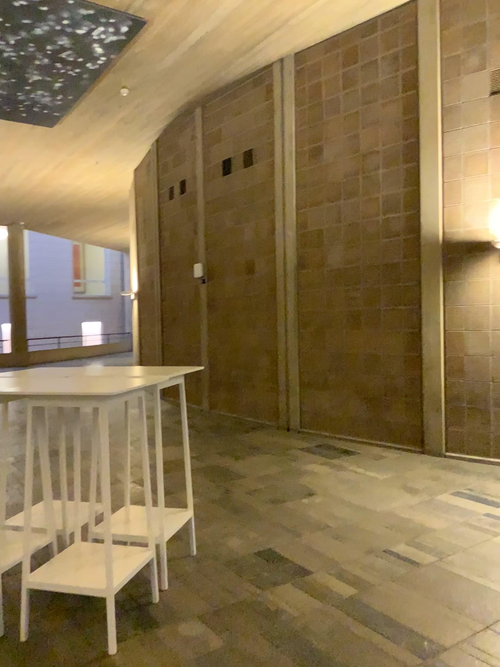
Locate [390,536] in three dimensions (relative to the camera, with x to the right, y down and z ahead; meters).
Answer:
(0.94, 1.39, 3.67)

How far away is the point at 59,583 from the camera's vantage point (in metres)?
2.53

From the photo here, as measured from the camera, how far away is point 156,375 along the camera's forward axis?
3.04 metres

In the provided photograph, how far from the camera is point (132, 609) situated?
283cm

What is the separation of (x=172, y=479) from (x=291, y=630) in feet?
7.47

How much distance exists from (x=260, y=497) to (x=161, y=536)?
5.00 feet

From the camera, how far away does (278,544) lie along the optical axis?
11.7 feet

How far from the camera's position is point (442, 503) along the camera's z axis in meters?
4.27

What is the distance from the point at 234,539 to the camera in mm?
3672

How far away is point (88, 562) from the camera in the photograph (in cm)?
271

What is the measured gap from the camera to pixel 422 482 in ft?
15.4

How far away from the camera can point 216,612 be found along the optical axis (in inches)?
110

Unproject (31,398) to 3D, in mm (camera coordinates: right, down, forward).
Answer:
(-1093, 364, 2779)

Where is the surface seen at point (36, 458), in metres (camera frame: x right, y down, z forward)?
(-1.26, 0.79, 3.29)

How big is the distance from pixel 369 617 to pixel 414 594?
35 centimetres
